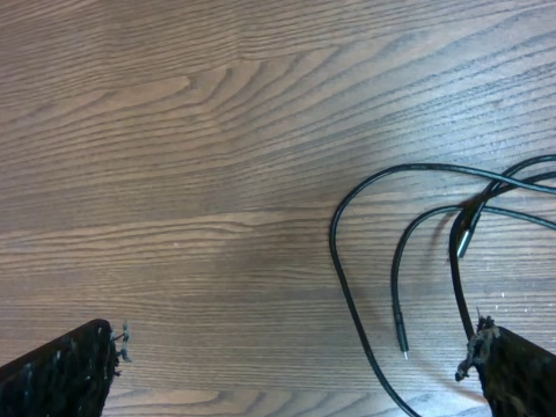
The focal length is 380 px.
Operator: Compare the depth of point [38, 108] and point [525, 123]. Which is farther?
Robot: point [38, 108]
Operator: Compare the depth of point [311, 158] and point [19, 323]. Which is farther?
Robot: point [19, 323]
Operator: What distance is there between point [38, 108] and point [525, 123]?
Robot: 0.427 meters
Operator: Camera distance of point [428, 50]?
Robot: 0.273 meters
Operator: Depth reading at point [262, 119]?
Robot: 0.314 meters
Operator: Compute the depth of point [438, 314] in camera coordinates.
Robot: 0.287 meters
